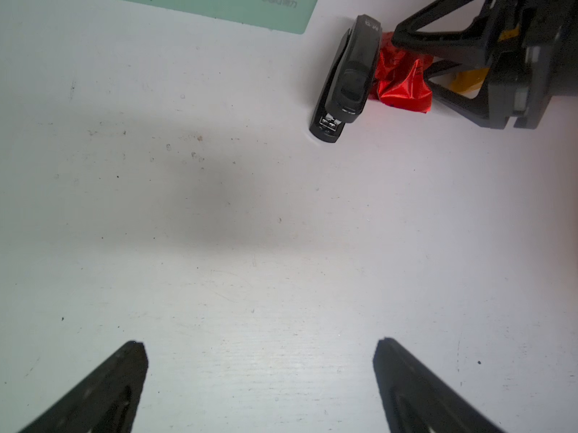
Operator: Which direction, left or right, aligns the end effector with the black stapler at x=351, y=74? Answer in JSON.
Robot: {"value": "right"}
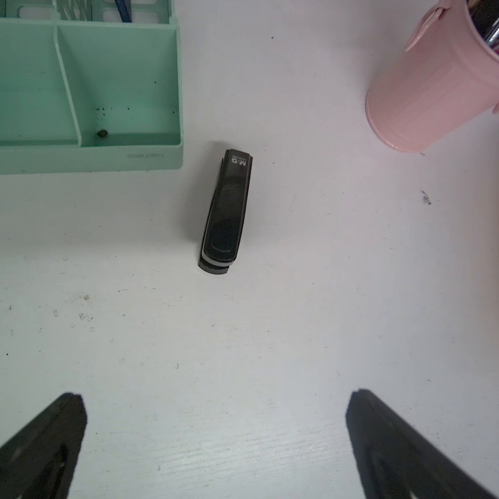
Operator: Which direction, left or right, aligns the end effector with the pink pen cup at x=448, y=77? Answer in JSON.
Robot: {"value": "right"}
